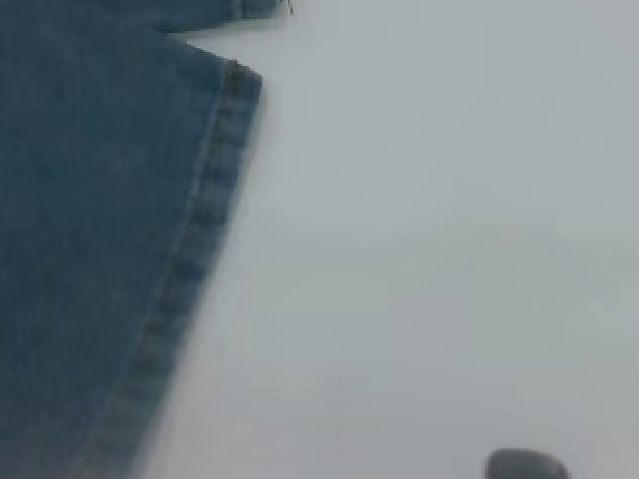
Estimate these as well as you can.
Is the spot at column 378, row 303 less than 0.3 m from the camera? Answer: No.
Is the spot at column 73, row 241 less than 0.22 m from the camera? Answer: No.
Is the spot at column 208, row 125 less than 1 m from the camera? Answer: Yes.
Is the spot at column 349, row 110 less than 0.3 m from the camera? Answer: No.
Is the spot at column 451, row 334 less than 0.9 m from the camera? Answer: Yes.
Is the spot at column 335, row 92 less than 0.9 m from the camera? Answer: Yes.
